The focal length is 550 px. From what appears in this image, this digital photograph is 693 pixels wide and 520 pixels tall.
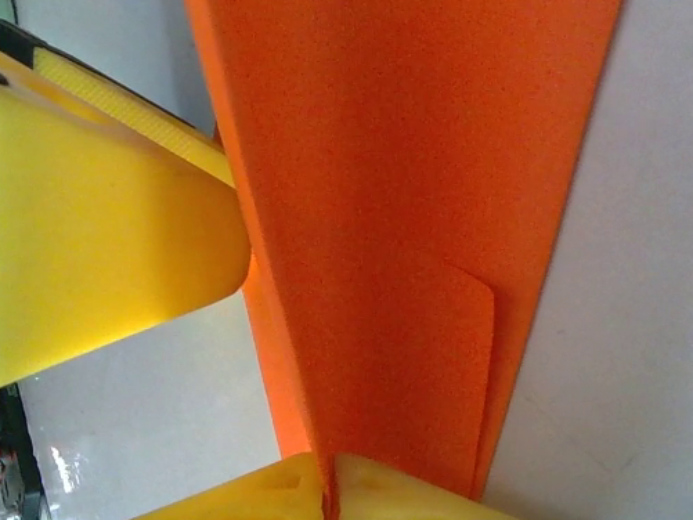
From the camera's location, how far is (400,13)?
7.8 cm

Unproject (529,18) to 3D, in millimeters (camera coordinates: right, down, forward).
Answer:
(24, -31, 72)

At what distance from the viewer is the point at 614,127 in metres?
0.066

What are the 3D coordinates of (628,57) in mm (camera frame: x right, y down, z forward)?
(33, -23, 65)

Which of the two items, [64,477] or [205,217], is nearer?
[205,217]

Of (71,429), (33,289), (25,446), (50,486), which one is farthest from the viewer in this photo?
(25,446)

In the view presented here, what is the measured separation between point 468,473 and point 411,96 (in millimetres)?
57

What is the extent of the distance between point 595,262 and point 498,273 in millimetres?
13

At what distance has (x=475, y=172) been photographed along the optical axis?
0.078 m

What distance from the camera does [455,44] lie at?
0.253 ft

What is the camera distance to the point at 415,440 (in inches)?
3.38

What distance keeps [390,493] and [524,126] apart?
53mm

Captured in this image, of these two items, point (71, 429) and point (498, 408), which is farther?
point (71, 429)

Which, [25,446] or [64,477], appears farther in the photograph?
[25,446]

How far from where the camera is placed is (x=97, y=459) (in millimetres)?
229

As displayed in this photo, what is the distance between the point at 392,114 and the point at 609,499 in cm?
5.9

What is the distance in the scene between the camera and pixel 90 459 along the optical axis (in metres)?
0.239

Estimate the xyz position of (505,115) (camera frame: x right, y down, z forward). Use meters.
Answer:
(0.022, -0.020, 0.075)

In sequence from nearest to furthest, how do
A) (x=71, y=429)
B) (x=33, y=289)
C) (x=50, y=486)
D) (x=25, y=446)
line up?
(x=33, y=289) → (x=71, y=429) → (x=50, y=486) → (x=25, y=446)

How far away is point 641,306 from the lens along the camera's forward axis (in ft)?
0.210

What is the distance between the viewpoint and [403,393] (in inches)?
3.37

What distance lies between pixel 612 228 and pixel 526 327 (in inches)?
0.67
